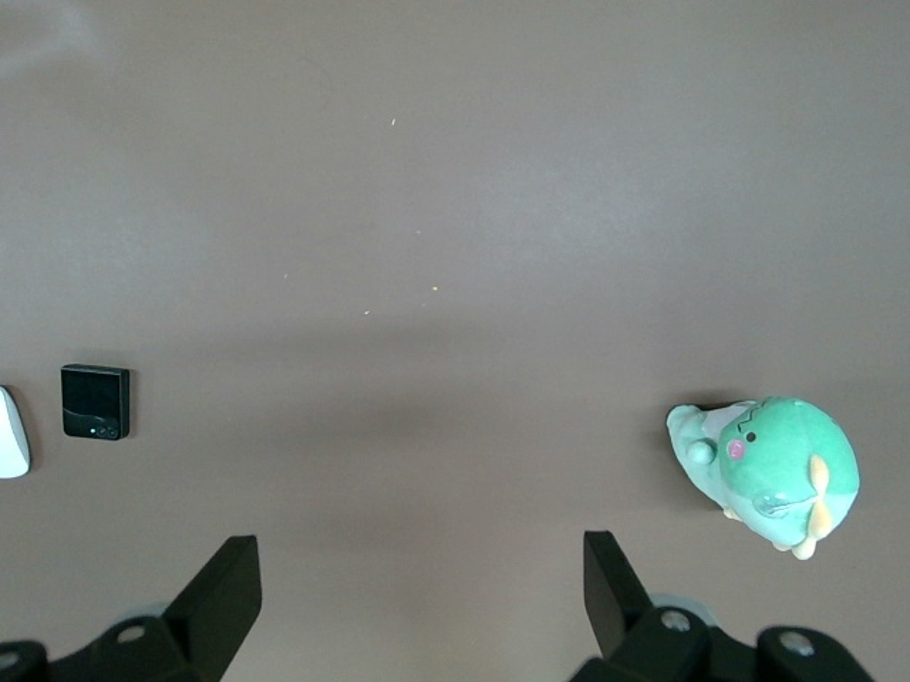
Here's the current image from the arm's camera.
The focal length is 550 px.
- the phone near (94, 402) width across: 77 millimeters
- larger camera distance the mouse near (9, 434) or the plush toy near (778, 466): The mouse
